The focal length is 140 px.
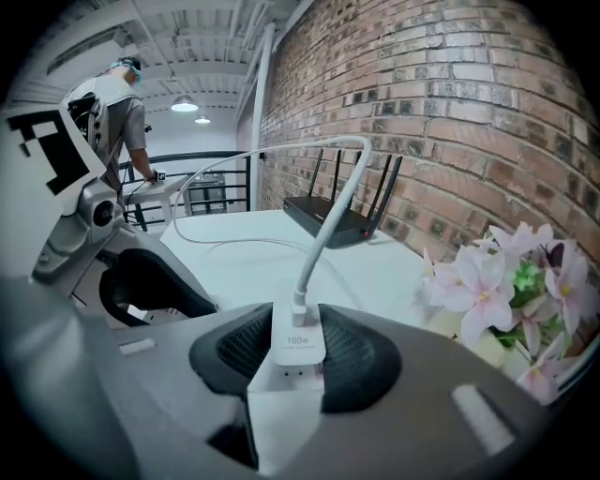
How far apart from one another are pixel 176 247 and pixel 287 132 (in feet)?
3.462

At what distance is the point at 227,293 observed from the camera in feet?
0.572

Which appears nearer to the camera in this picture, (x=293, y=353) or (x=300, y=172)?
(x=293, y=353)

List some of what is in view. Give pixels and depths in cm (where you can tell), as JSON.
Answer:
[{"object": "small white block-shaped charger", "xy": [299, 338], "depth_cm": 8.4}, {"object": "long white plastic power strip", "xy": [278, 412]}]

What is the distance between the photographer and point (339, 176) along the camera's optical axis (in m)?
0.556

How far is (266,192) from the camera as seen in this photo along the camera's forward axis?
1514 millimetres

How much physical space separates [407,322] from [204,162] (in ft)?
15.817

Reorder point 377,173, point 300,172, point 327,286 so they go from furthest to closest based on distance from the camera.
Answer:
point 300,172 > point 377,173 > point 327,286

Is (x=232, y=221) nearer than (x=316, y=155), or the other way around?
(x=232, y=221)

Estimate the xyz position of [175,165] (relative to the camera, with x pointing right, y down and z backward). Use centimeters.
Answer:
(-353.4, -201.7, -299.0)

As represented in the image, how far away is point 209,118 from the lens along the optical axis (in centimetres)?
324.5

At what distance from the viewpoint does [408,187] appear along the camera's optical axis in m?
0.326

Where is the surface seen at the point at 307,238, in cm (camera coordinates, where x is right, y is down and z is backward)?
(1.6, 0.5, -32.9)

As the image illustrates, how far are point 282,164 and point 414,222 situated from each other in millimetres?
1014

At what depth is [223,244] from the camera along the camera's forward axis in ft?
0.880

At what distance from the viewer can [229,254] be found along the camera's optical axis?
24.5 cm

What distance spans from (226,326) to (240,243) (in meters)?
0.238

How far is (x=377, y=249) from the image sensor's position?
32.1 centimetres
